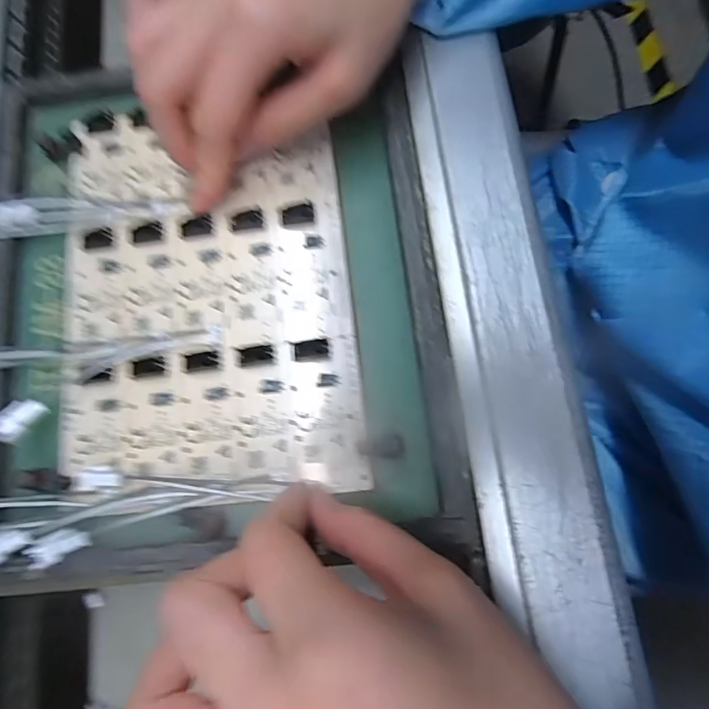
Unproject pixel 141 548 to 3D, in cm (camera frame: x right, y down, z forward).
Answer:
(-8.5, 7.6, 19.3)

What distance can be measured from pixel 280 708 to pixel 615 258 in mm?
299

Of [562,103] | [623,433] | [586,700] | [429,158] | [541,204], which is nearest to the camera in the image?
[586,700]

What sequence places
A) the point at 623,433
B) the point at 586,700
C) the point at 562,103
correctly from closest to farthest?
the point at 586,700, the point at 623,433, the point at 562,103

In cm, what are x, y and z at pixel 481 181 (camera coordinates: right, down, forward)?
(5.6, -7.9, 22.9)

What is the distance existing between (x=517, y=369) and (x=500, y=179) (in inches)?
3.41

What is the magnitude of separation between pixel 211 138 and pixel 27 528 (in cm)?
17.4

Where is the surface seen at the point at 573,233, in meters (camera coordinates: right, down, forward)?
(0.177, -0.100, 0.420)

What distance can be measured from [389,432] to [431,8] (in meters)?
0.200

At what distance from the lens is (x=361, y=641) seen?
0.404ft

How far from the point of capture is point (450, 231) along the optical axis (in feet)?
0.736

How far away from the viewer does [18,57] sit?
257 millimetres

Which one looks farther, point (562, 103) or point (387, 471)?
point (562, 103)

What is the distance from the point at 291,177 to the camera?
237 millimetres

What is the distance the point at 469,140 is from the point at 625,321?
150mm

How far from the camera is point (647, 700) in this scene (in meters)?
0.186

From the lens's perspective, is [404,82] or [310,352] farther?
[404,82]

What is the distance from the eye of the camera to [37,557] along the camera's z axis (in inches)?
7.02

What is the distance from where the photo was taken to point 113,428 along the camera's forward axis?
0.692 feet

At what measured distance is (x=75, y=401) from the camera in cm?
21.4

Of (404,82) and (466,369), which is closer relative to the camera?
(466,369)

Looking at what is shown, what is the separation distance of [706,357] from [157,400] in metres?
0.272

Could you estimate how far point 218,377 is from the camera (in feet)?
0.707
